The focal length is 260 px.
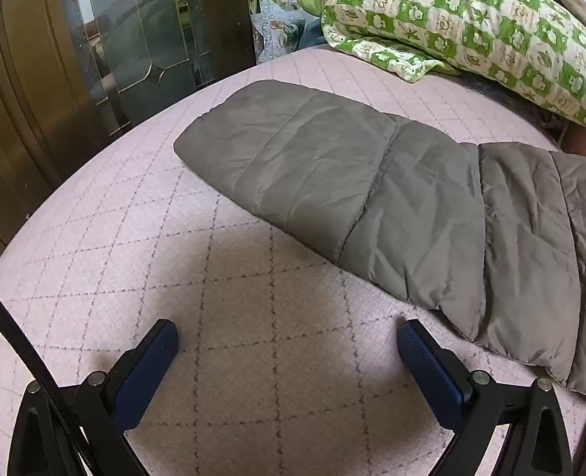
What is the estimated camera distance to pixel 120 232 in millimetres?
153

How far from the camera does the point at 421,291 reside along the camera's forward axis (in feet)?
0.365

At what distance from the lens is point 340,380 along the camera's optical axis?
0.097 m

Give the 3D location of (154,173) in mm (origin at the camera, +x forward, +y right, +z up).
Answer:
(192, -115, 55)

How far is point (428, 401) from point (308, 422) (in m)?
0.048

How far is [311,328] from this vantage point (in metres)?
0.112

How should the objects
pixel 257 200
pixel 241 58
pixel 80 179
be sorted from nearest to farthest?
1. pixel 257 200
2. pixel 80 179
3. pixel 241 58

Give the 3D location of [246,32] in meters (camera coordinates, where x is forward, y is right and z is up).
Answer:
(0.546, -0.124, 0.563)

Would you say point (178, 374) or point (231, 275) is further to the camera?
point (231, 275)

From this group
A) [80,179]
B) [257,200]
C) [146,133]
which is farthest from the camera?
[146,133]

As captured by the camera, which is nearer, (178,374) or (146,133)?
(178,374)

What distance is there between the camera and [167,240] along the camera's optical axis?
0.146 meters

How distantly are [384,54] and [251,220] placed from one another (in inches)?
13.24

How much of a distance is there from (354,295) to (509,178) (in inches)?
5.60

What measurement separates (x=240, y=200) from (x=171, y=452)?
5.66 inches

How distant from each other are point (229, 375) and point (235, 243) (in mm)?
71

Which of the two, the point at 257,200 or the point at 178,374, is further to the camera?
the point at 257,200

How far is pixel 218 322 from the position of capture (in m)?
0.115

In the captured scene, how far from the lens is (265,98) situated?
7.81 inches

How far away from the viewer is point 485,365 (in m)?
0.091

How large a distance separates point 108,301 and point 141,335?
0.034 m

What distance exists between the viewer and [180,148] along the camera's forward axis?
184 mm

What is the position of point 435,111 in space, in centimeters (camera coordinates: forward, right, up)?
(23.7, 15.9, 14.3)
